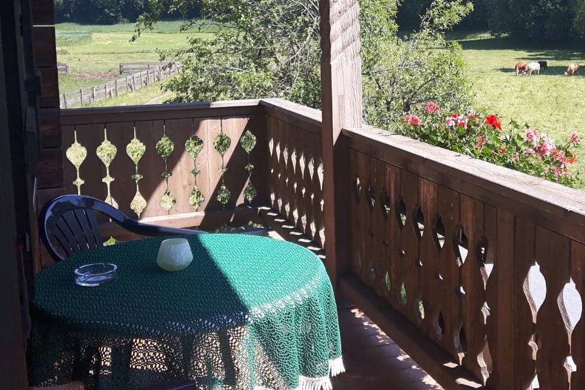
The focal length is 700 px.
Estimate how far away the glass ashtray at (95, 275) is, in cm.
178.1
